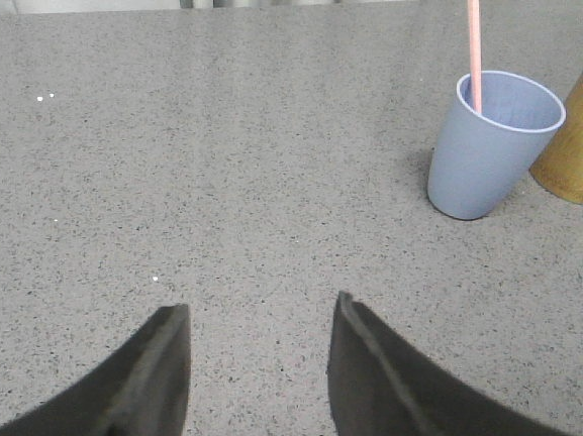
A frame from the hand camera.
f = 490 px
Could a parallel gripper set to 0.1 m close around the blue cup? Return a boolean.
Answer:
True
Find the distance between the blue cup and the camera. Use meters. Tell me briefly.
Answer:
0.359 m or so.
